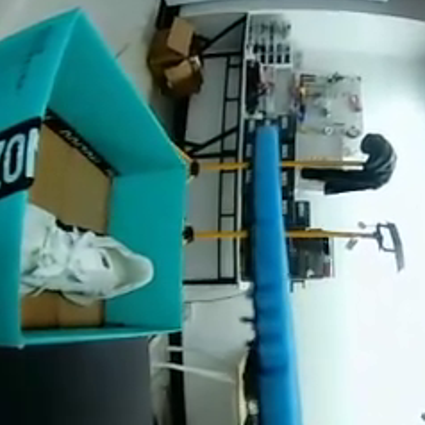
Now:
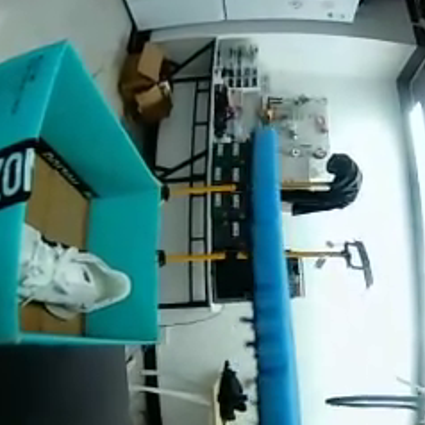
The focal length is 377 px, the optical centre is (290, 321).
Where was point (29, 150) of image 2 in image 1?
[33, 131]
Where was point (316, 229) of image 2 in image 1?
[349, 209]
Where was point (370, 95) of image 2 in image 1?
[405, 75]
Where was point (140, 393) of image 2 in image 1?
[163, 370]
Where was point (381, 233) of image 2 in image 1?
[414, 215]
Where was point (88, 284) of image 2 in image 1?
[106, 271]
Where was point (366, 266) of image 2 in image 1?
[398, 249]
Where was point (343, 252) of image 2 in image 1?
[375, 234]
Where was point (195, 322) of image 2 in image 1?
[222, 299]
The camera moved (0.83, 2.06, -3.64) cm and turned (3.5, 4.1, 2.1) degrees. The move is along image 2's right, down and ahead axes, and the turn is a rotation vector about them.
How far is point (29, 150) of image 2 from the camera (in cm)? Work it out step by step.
Same point in image 1: (33, 131)
Lens distortion: too large to triangulate
Estimated depth ≈ 22.4 cm
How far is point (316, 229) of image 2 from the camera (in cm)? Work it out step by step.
Same point in image 1: (349, 209)
Lens distortion: too large to triangulate
Estimated depth ≈ 317.9 cm
